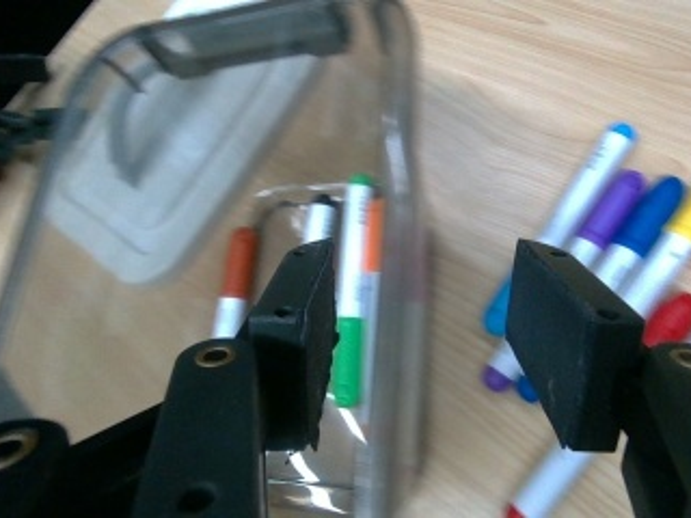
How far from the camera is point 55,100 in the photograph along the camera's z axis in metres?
0.45

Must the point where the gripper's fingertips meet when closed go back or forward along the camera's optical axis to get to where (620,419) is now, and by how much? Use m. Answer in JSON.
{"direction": "back", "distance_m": 0.038}

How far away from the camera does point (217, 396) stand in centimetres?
6.3

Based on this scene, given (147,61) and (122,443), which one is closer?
(122,443)

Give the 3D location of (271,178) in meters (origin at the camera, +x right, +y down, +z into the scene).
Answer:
(-0.051, -0.057, 0.332)

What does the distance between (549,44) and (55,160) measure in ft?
0.93

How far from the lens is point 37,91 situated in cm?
46.7

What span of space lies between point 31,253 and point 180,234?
0.435 feet

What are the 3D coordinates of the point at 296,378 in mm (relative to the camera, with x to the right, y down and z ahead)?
(-8, 19, 76)

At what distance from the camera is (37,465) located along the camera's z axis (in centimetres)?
5.5

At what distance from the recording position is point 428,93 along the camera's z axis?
0.31 meters

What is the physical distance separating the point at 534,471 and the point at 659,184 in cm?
15.6

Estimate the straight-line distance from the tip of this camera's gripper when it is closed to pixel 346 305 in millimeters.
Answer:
151

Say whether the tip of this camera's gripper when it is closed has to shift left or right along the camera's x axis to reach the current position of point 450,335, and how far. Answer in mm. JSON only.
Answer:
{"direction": "right", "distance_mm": 41}

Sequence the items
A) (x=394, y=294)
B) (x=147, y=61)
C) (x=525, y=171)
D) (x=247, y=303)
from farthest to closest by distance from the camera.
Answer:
1. (x=247, y=303)
2. (x=525, y=171)
3. (x=147, y=61)
4. (x=394, y=294)

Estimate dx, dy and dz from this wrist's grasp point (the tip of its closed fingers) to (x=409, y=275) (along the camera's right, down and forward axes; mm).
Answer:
(3, -1, 33)

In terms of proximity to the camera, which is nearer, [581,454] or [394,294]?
[394,294]

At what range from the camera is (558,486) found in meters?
0.20

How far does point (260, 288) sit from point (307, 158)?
0.10 m

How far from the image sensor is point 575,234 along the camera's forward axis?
235 millimetres

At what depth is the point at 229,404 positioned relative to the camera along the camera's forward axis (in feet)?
0.20

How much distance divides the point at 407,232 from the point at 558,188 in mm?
153

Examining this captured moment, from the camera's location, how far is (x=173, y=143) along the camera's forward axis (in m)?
0.37

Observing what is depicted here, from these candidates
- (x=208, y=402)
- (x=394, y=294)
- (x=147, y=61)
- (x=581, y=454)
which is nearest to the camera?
(x=208, y=402)

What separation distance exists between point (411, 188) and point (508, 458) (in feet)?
0.51

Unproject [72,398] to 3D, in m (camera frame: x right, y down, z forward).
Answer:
(-0.186, 0.095, 0.333)

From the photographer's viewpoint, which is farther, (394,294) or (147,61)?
(147,61)
